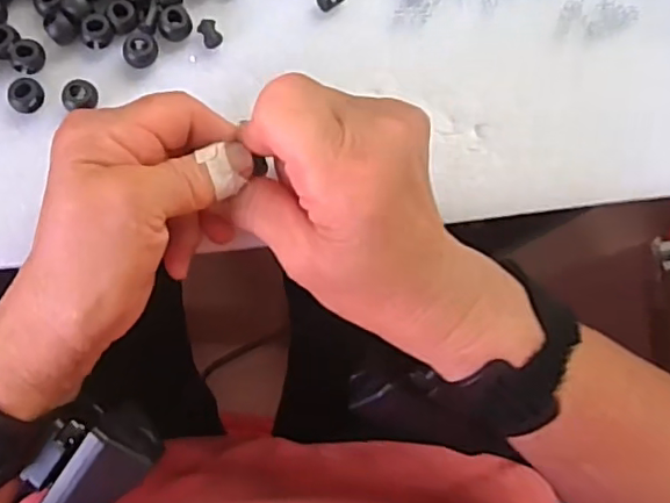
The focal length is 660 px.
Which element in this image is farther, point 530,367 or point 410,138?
point 530,367

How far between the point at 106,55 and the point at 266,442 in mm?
288

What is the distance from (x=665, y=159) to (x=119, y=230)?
27.4 cm

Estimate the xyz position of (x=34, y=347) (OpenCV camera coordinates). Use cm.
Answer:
(-11.5, 3.8, 24.0)

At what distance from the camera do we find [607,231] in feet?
3.550

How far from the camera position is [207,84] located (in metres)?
0.334

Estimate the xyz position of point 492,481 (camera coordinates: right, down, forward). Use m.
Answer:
(0.093, 0.141, 0.447)

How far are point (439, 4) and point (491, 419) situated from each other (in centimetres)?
20.6

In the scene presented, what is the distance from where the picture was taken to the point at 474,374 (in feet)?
0.955

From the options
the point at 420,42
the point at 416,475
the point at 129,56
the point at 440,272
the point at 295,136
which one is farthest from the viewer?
the point at 416,475

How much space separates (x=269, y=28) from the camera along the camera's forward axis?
13.55 inches

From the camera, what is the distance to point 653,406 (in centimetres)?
31.2

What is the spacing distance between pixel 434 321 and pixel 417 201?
0.162 ft

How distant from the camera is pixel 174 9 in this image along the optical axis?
32.2 centimetres

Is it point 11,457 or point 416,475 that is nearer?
point 11,457

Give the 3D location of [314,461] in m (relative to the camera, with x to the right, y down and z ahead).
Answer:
(-0.017, 0.138, 0.452)

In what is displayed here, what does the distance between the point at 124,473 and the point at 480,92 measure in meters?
0.250

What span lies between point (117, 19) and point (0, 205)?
11.2 cm

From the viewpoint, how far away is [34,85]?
0.305 m

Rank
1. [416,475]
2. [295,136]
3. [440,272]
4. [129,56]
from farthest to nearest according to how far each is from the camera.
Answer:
1. [416,475]
2. [129,56]
3. [440,272]
4. [295,136]

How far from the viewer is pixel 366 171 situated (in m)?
0.235

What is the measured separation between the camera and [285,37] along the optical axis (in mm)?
345

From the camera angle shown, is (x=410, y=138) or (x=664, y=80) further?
(x=664, y=80)
